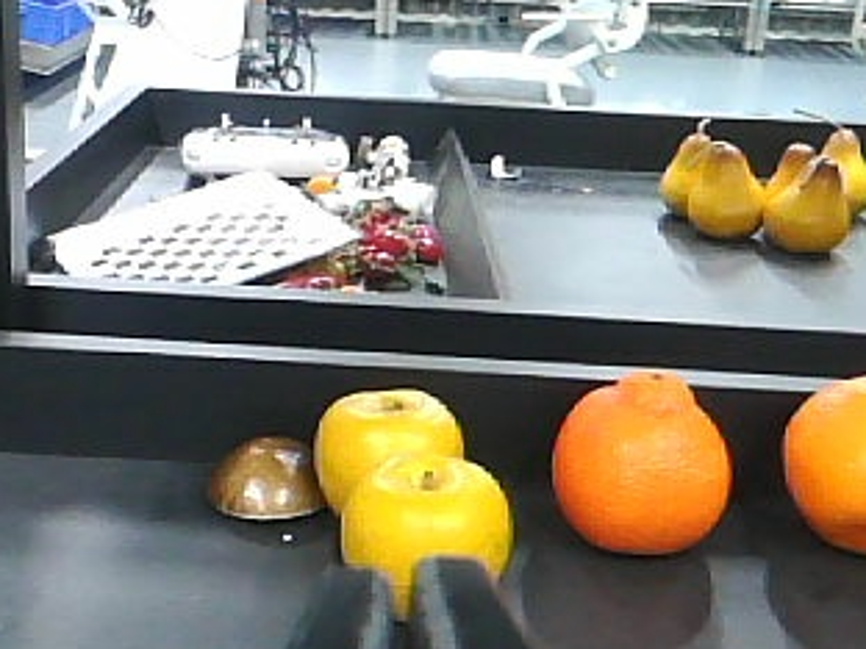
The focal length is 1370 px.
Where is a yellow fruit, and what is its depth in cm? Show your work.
Location: (417, 508)
Edge pixels: (345, 559), (504, 492)
Apparent span = √((504 − 345)² + (559 − 492)²) = 173 px
Real span ≈ 8.4 cm
Distance = focal length × real span / apparent span = 1370 × 8.4 / 173 = 66.5 cm
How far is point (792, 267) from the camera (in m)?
1.257
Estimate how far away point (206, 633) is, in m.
0.650
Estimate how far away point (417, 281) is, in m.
1.170
